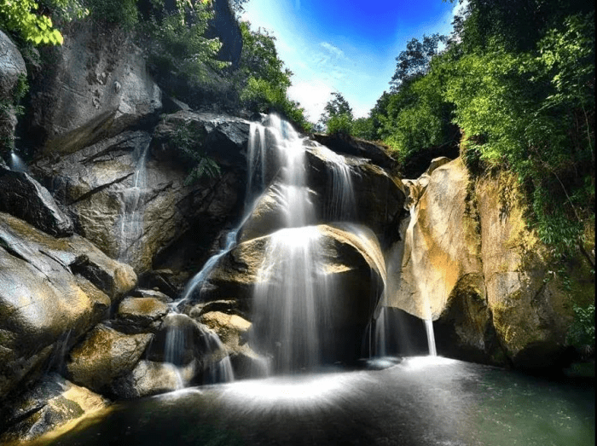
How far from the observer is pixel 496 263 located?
29.1 feet

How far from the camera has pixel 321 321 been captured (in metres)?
9.22

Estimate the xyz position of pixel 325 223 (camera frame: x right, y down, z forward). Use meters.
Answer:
(1.11, 0.00, 12.66)

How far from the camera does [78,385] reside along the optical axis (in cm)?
624

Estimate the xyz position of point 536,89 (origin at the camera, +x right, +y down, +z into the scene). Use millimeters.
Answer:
(6150, -3432, 7895)

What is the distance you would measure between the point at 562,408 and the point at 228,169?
12979 millimetres

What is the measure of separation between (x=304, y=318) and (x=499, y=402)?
4893 millimetres

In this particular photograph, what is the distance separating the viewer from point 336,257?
9305 mm

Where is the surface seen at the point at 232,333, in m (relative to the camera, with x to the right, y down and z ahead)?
(-1.78, 2.96, 8.23)

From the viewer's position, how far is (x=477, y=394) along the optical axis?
21.6 ft

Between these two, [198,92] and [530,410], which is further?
[198,92]

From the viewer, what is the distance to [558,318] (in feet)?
23.0

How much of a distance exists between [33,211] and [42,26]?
5419 millimetres

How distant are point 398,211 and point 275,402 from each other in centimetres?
922

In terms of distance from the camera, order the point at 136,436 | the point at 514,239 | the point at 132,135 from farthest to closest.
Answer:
the point at 132,135
the point at 514,239
the point at 136,436

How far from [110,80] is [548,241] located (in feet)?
50.6

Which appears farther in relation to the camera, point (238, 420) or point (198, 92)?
point (198, 92)

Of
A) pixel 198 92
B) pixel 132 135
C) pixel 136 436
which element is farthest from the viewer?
pixel 198 92

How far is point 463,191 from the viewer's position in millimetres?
11492

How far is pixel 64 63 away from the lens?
10.8m

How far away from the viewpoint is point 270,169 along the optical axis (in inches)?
549

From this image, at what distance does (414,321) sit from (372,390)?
4.07 metres

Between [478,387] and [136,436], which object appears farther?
[478,387]
